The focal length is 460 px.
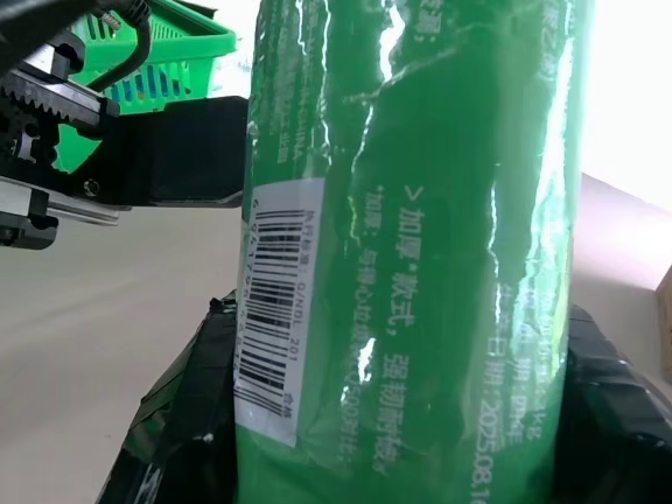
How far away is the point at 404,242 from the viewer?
0.053 metres

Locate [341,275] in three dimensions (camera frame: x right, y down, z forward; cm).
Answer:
(0.1, 0.3, 5.4)

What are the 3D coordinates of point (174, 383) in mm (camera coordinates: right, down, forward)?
(-22, 18, 63)

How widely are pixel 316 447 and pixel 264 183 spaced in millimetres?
33

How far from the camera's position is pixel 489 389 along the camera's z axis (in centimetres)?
5.4

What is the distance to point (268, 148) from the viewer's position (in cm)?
6.0

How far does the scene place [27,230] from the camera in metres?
0.120

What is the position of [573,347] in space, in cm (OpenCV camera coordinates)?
(3.5, 1.4, 6.8)

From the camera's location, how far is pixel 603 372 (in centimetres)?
6.4

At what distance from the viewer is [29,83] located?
11.3 cm

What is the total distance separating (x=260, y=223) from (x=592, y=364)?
0.050m

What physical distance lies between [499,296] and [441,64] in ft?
0.092

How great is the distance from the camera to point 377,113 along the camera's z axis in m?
0.054

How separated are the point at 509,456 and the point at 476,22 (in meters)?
0.051

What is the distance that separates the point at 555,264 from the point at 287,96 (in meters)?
0.040

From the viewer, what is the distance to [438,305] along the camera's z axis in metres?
0.053

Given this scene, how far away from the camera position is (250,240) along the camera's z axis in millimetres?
61
